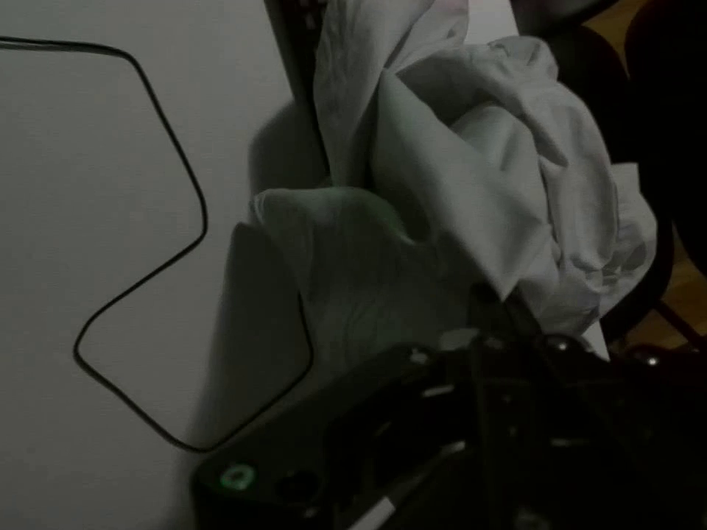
How far back from the lens is the surface at (274, 409)?
Answer: The range from the camera to the surface at (274, 409) is 23 in.
Depth reading at the surface at (296, 315)?
Answer: Seen from the camera, the surface at (296, 315) lies at a depth of 22 in.
If you measured straight from the surface at (361, 506) to the surface at (274, 409) with a ruler, what would you get?
Answer: A string stretched from the surface at (361, 506) to the surface at (274, 409) would measure 19 in.
Which is farther from the spot the photo was taken from, the surface at (361, 506) or the surface at (213, 359)?
Answer: Of the pair the surface at (361, 506) and the surface at (213, 359), the one farther out is the surface at (213, 359).
Let me know the depth of the surface at (73, 483).
Answer: Relative to the camera, the surface at (73, 483) sits at a depth of 22 in.
What's the z-distance of the surface at (109, 199) from the camera?
Answer: The distance between the lens and the surface at (109, 199) is 20 in.
what's the real distance the surface at (173, 337) to the surface at (73, 483)
Answer: The estimated distance from the surface at (73, 483) to the surface at (173, 337) is 7 in.
does the surface at (173, 337) sit further than 30 in away from the lens
Answer: No
